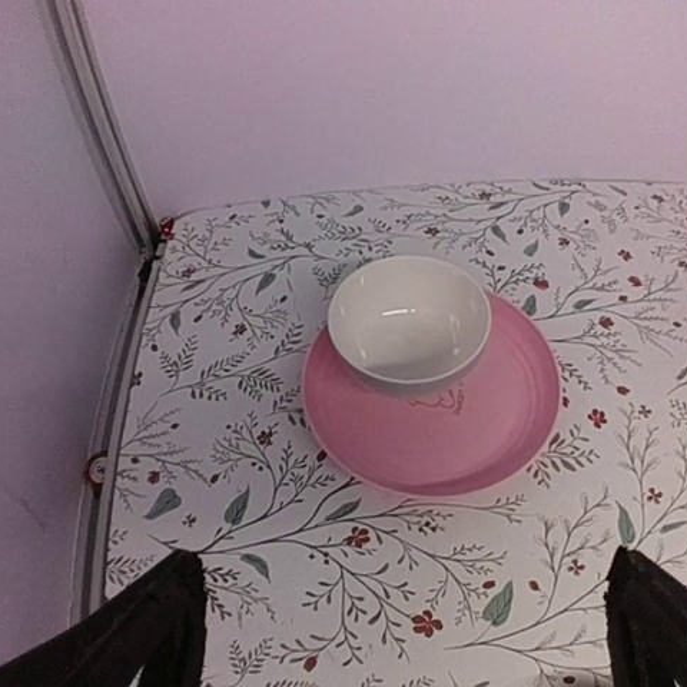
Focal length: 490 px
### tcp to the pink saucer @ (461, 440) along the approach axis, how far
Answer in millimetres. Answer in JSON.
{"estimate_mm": 227}

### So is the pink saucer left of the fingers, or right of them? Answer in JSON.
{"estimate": "right"}

